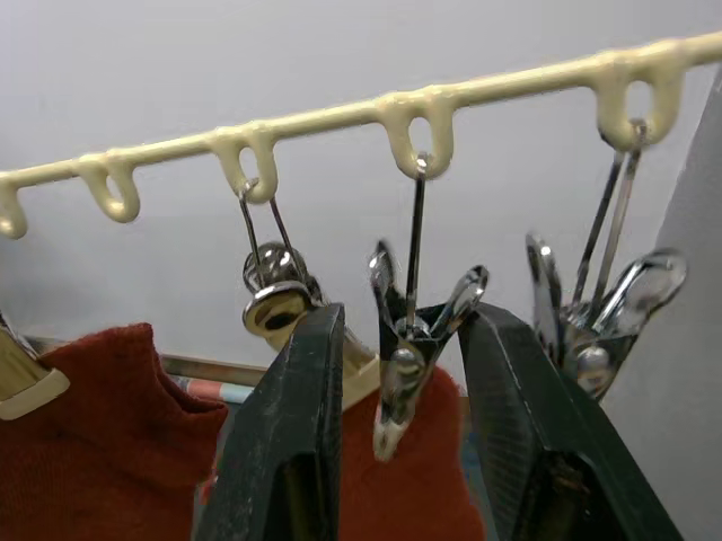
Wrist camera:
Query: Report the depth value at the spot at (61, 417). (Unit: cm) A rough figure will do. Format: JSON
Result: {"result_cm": 16}
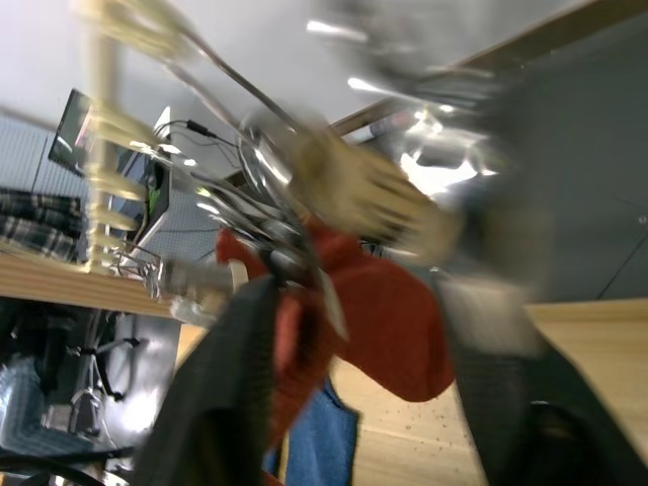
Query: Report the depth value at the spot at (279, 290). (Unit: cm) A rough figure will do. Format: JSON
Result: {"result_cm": 10}
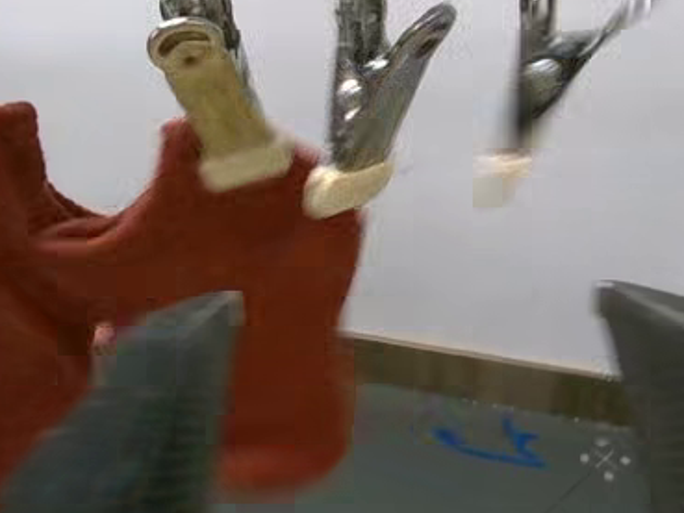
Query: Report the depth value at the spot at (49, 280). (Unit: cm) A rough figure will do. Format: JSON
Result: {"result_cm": 26}
